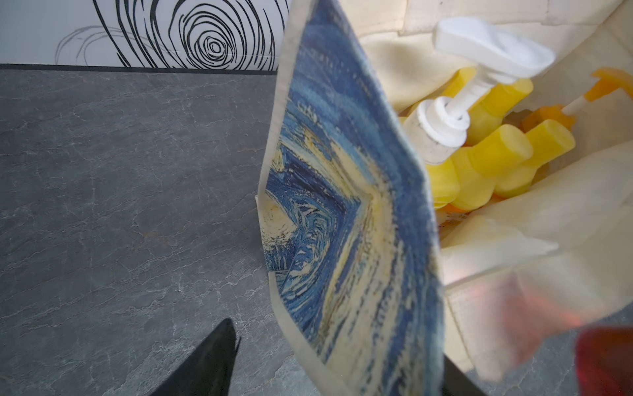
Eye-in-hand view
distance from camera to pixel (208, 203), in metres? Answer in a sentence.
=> Pixel (208, 203) sits about 0.323 meters away.
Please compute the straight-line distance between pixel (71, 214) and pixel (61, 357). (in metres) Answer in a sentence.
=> It comes to 0.151 meters.
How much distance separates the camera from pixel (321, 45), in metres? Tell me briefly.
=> Around 0.081 meters.
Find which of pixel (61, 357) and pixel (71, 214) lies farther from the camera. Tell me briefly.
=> pixel (71, 214)
